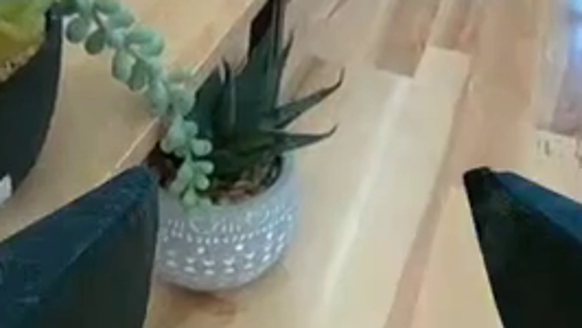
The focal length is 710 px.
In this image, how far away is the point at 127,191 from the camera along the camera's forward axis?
94 mm

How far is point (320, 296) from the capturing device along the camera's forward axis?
0.408 meters

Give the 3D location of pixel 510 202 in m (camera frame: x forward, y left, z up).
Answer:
(0.098, -0.029, -0.005)

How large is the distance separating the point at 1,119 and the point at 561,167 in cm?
40.3

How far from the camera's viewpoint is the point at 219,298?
0.403 metres

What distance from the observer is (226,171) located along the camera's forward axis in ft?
1.175

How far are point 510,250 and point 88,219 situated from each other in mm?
55

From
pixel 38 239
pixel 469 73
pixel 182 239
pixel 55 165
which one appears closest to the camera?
pixel 38 239

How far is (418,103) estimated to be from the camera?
54.0 centimetres

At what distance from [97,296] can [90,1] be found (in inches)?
7.40

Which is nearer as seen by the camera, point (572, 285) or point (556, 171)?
point (572, 285)

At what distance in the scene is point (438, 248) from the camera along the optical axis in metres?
0.438

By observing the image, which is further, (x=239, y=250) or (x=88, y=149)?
(x=239, y=250)

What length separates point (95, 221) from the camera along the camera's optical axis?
0.275 ft

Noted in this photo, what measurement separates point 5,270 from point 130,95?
0.696 ft

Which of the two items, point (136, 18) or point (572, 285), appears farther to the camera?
point (136, 18)

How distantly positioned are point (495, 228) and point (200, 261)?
0.286 metres

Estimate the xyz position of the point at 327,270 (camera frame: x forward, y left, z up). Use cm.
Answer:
(42.2, -2.0, -6.0)

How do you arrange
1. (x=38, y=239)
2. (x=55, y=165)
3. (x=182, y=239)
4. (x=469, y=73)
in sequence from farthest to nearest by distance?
1. (x=469, y=73)
2. (x=182, y=239)
3. (x=55, y=165)
4. (x=38, y=239)

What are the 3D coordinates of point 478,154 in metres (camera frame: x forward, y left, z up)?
(0.501, -0.129, 0.008)

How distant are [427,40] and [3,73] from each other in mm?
469

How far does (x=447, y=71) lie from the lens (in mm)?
573

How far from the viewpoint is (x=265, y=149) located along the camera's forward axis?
1.189 ft
